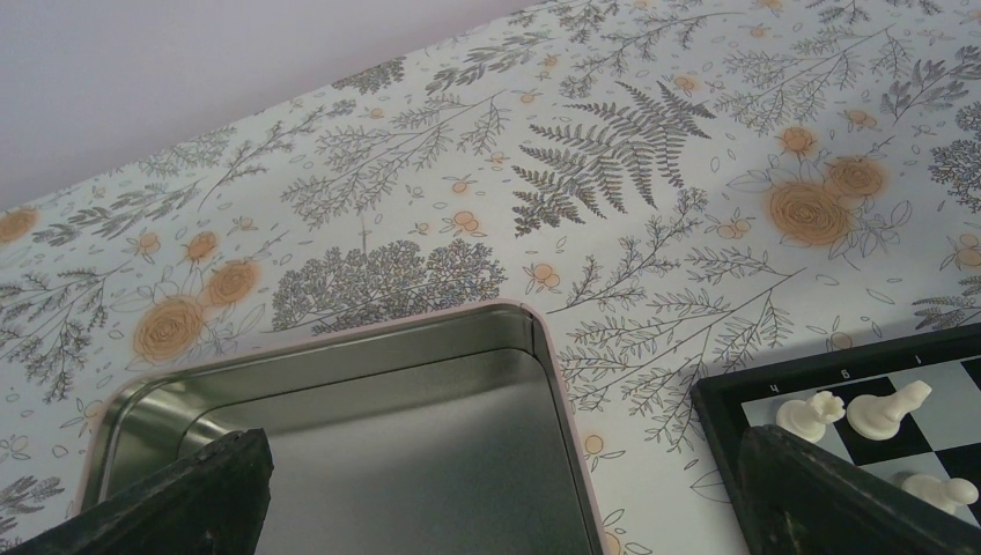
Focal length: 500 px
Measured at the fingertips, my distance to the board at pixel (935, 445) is 20.5 centimeters.
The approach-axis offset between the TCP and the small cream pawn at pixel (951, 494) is 6.2 centimeters.
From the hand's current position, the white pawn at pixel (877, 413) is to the right.
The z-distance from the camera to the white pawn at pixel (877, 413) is 19.8 centimeters.
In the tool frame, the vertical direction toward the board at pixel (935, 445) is down.
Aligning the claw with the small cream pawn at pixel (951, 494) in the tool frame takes 16.6 centimeters to the right and 7.8 centimeters down.
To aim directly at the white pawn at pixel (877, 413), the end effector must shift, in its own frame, down.
